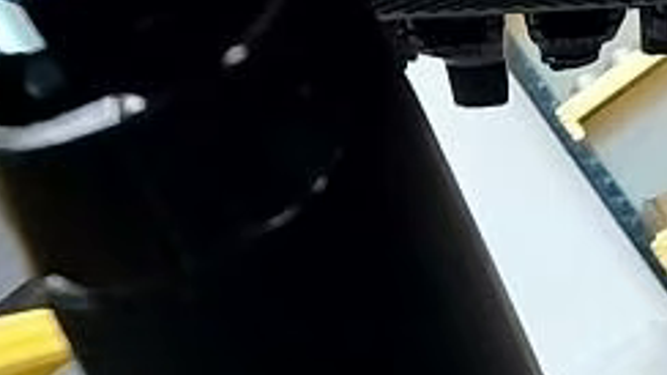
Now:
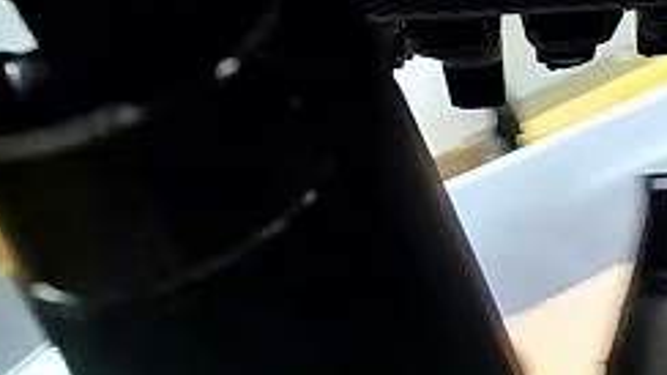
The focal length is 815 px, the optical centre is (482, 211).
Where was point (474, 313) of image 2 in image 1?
on the gripper
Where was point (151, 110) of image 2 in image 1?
on the gripper
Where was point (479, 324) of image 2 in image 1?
on the gripper
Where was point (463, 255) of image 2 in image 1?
on the gripper
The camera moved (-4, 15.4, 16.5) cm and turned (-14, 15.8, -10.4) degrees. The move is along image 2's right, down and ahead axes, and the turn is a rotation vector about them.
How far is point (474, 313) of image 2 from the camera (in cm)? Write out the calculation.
In image 1: it moves with the camera, so can't triangulate
Depth ≈ 6.6 cm
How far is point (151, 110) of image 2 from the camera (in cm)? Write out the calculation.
In image 1: it moves with the camera, so can't triangulate
Depth ≈ 5.0 cm
